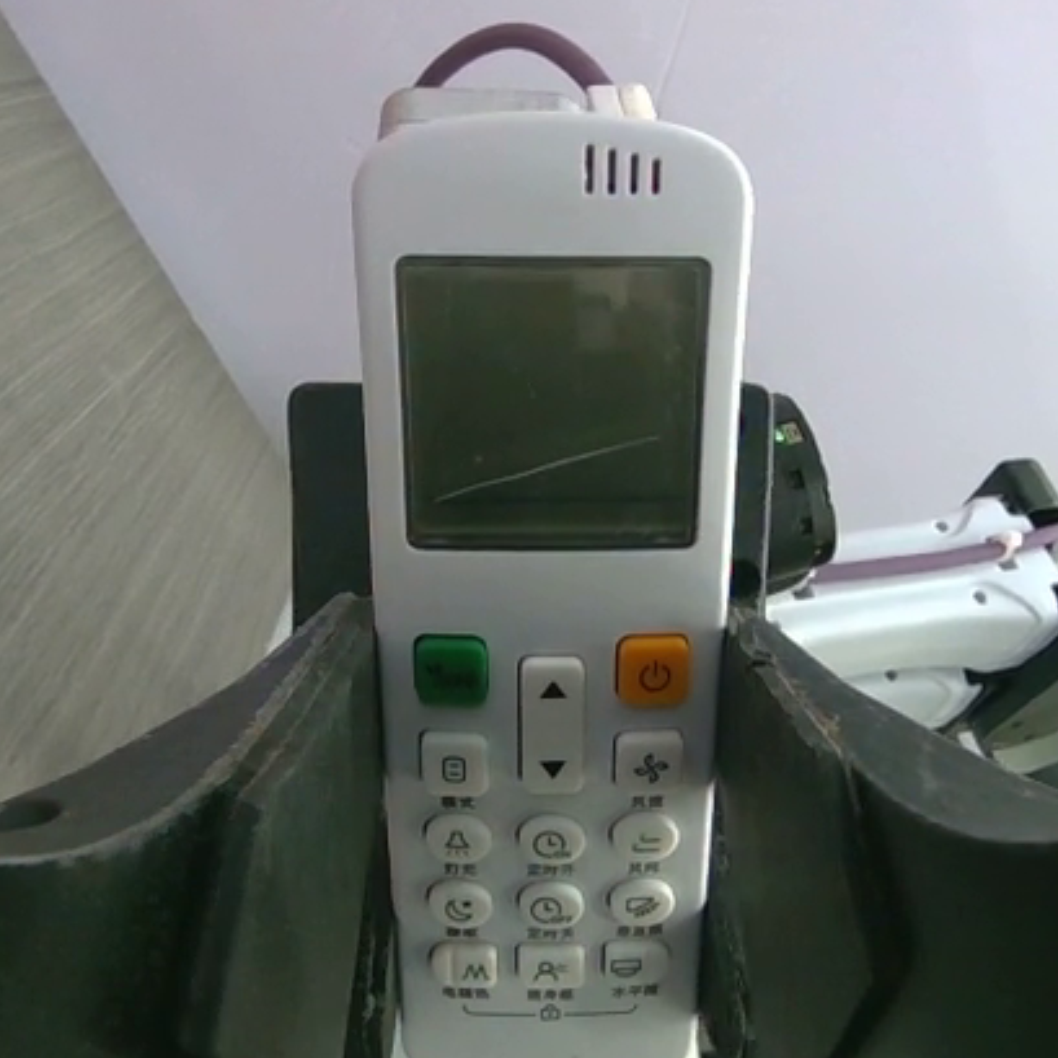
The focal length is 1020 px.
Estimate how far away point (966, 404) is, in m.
0.727
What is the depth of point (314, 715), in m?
0.099
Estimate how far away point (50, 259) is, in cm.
48.6
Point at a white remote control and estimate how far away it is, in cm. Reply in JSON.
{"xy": [549, 257], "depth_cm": 11.0}
